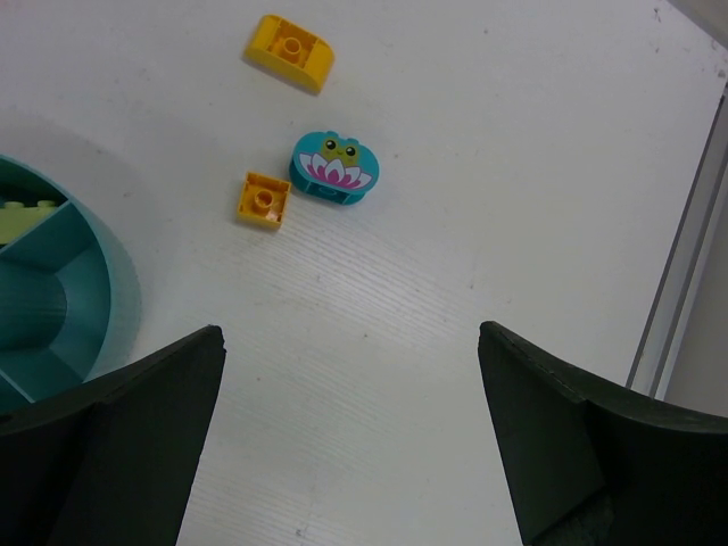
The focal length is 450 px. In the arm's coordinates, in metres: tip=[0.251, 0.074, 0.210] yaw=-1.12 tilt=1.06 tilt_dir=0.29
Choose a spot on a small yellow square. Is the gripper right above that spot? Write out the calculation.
Small yellow square: at (264, 198)
Where the gripper would land: (289, 343)
Offset right in the image ~ -0.021 m
Offset up in the image ~ 0.103 m
Image right, in the arm's axes = (cos(yaw), sin(yaw)) = (cos(-1.12), sin(-1.12)) = (0.436, -0.900)
Image up, in the arm's axes = (-sin(yaw), cos(yaw)) = (0.900, 0.436)
Move = offset right * image right + offset up * image up = -0.021 * (0.436, -0.900) + 0.103 * (0.900, 0.436) = (0.084, 0.064) m
New position = tip + move = (0.251, 0.074) + (0.084, 0.064) = (0.335, 0.138) m
Distance to move = sqrt(0.084**2 + 0.064**2) = 0.106 m
Lined up (within 0.02 m)? 0.106 >= 0.02, so no
